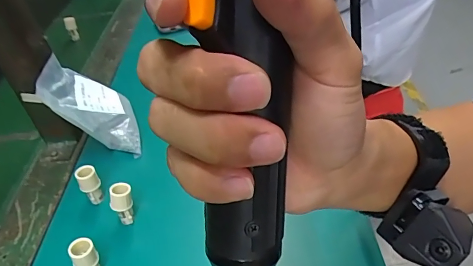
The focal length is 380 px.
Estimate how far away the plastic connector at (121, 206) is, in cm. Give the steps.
Edge pixels: (121, 182), (122, 224)
True size ≈ 4.0 cm
Size in pixels = √((122 - 121)² + (224 - 182)²) = 42 px
Depth = focal length · true size / size in pixels = 380 · 4.0 / 42 = 36.2 cm
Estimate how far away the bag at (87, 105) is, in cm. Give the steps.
Edge pixels: (37, 78), (141, 146)
True size ≈ 14.5 cm
Size in pixels = √((141 - 37)² + (146 - 78)²) = 124 px
Depth = focal length · true size / size in pixels = 380 · 14.5 / 124 = 44.4 cm
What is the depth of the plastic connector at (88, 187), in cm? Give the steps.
Edge pixels: (80, 166), (99, 203)
True size ≈ 4.2 cm
Size in pixels = √((99 - 80)² + (203 - 166)²) = 42 px
Depth = focal length · true size / size in pixels = 380 · 4.2 / 42 = 38.0 cm
